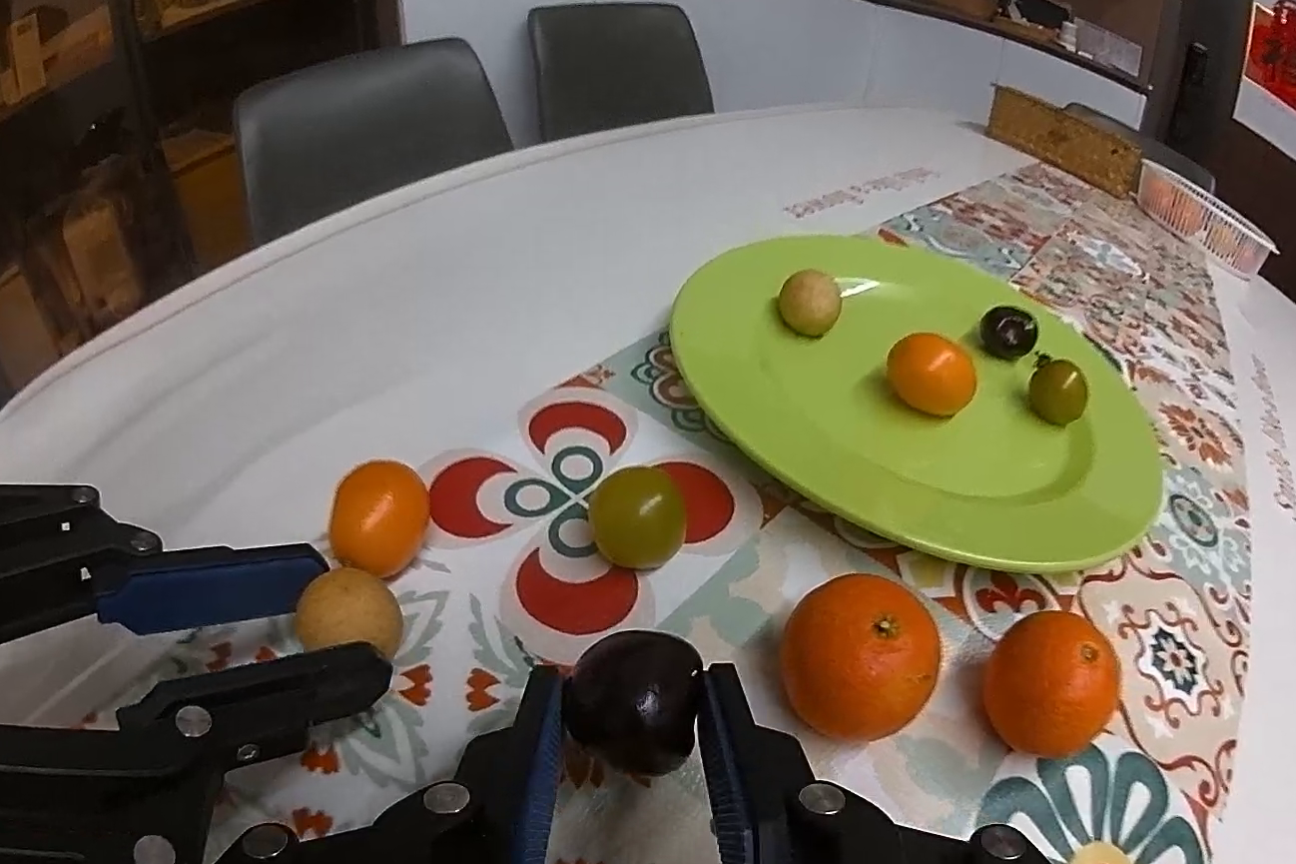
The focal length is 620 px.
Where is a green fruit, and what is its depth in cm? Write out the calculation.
Location: (636, 506)
Endpoints: (626, 468), (649, 569)
Span in the image = √((649 - 626)² + (569 - 468)²) = 104 px
Actual span ≈ 2.9 cm
Distance = focal length · actual span / span in the image = 620 · 2.9 / 104 = 17.3 cm
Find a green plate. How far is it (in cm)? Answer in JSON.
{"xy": [991, 483], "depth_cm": 19.8}
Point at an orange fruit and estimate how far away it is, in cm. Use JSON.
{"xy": [859, 655], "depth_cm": 12.8}
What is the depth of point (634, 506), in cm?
16.8
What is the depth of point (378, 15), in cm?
69.9
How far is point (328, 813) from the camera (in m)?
0.128
